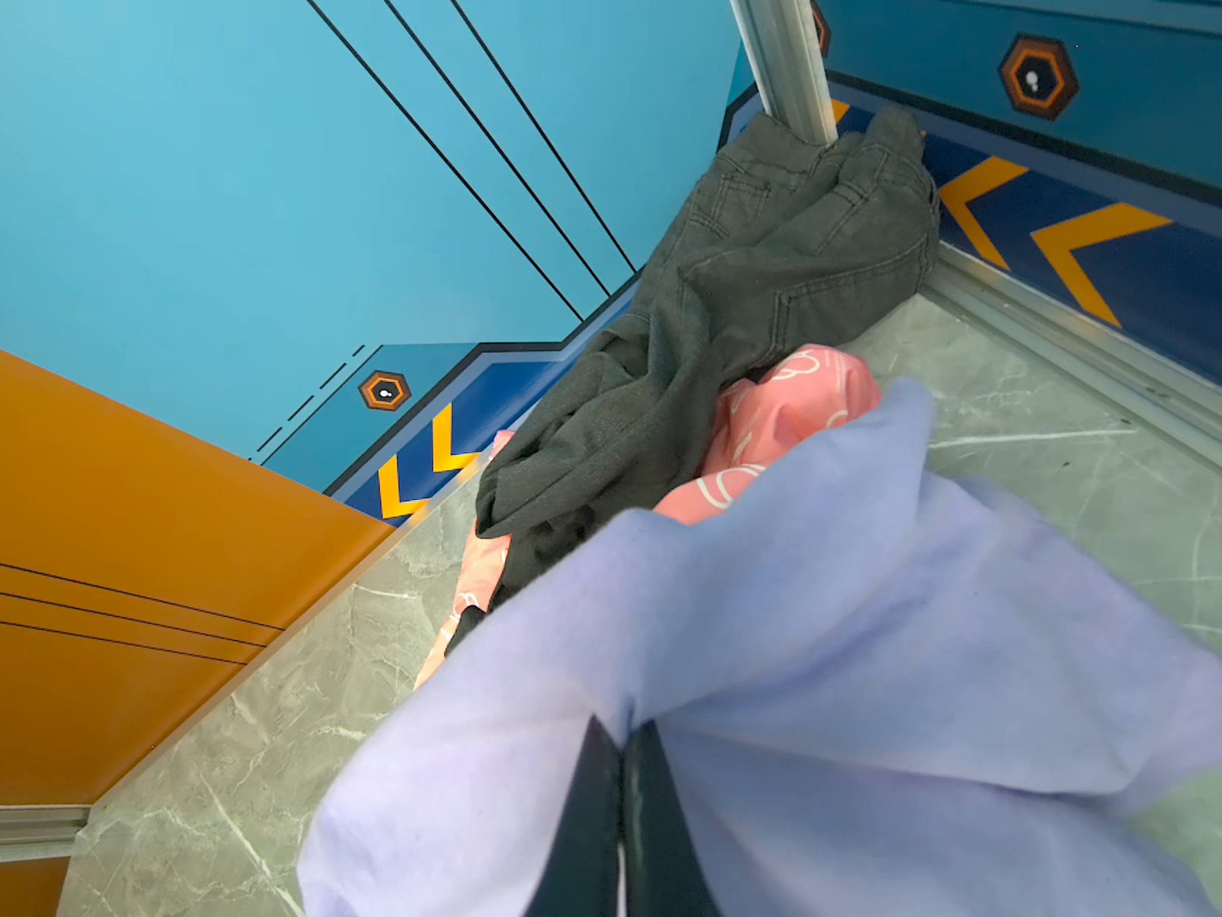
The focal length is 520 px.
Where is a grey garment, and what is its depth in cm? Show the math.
Pixel: (800, 243)
Endpoints: (476, 503), (920, 134)
Apparent size = √((920 − 476)² + (503 − 134)²) = 577 px
True size ≈ 40.9 cm
Distance = focal length × true size / apparent size = 520 × 40.9 / 577 = 36.9 cm
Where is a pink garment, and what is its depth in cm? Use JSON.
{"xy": [819, 390], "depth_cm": 28.5}
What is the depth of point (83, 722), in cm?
61.1
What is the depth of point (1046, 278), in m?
0.367
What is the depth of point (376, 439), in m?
0.536
